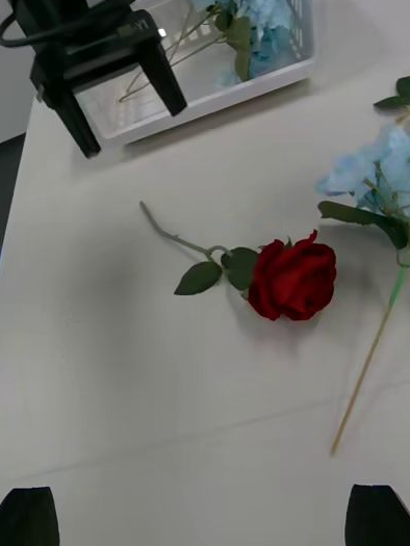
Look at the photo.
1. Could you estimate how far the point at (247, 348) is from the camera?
39.1 cm
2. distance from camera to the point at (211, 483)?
32.8 cm
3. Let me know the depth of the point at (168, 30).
77.0 cm
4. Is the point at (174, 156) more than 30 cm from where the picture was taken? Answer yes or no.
Yes
